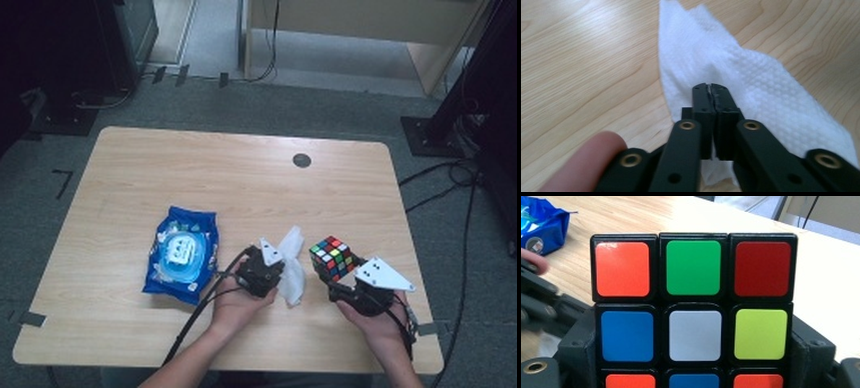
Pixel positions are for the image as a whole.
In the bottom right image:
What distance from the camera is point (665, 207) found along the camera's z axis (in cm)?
45.9

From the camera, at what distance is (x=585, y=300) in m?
0.236

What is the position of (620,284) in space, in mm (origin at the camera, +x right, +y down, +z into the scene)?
(-21, -2, 73)

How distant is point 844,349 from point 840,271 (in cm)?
15.4

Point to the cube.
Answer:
(695,275)

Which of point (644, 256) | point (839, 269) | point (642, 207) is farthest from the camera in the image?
point (642, 207)

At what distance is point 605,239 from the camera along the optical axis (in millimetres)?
69

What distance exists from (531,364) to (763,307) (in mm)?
67

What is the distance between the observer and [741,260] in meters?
0.074

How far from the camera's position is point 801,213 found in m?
1.500

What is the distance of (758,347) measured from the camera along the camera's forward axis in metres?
0.078

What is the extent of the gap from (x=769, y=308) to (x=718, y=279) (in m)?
0.017

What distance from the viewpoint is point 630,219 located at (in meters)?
0.401

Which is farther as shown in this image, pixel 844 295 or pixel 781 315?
pixel 844 295

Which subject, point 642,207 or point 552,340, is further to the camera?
point 642,207

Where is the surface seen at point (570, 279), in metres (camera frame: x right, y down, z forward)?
(-0.132, -0.013, 0.257)

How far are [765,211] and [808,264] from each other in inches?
90.78

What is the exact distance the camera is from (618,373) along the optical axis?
74 millimetres

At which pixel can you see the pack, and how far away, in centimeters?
(535,224), 27.5 centimeters
